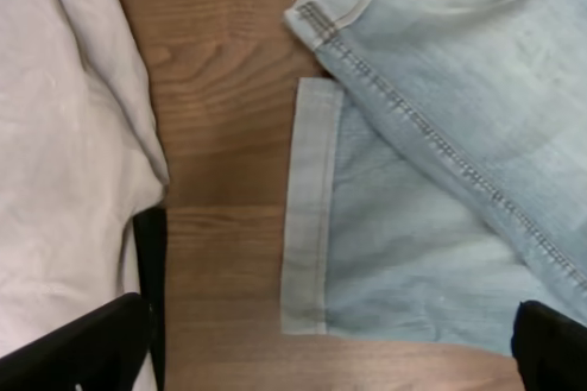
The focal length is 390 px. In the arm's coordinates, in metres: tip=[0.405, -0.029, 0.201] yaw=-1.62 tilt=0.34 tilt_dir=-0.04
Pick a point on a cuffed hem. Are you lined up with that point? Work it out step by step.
Cuffed hem: at (307, 201)
Where the gripper would land: (331, 191)
Error right in the image ≈ -0.020 m
Error up in the image ≈ -0.008 m
Image right, in the arm's axes = (cos(yaw), sin(yaw)) = (cos(-1.62), sin(-1.62)) = (-0.049, -0.999)
Image up, in the arm's axes = (-sin(yaw), cos(yaw)) = (0.999, -0.049)
Move = error right × image right + error up × image up = -0.020 × (-0.049, -0.999) + (-0.008) × (0.999, -0.049) = (-0.007, 0.020) m
Target = tip + move = (0.405, -0.029) + (-0.007, 0.020) = (0.398, -0.009) m
Distance to move = √((-0.007)² + 0.020²) = 0.021 m
Lined up (within 0.02 m)? 0.021 ≥ 0.02, so no
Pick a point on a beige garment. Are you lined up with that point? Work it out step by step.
Beige garment: at (33, 118)
Where the gripper would land: (331, 191)
Error right in the image ≈ -0.204 m
Error up in the image ≈ 0.053 m
Image right, in the arm's axes = (cos(yaw), sin(yaw)) = (cos(-1.62), sin(-1.62)) = (-0.049, -0.999)
Image up, in the arm's axes = (-sin(yaw), cos(yaw)) = (0.999, -0.049)
Move = error right × image right + error up × image up = -0.204 × (-0.049, -0.999) + 0.053 × (0.999, -0.049) = (0.063, 0.201) m
Target = tip + move = (0.405, -0.029) + (0.063, 0.201) = (0.468, 0.172) m
Distance to move = √(0.063² + 0.201²) = 0.211 m
Lined up (within 0.02 m)? 0.211 ≥ 0.02, so no
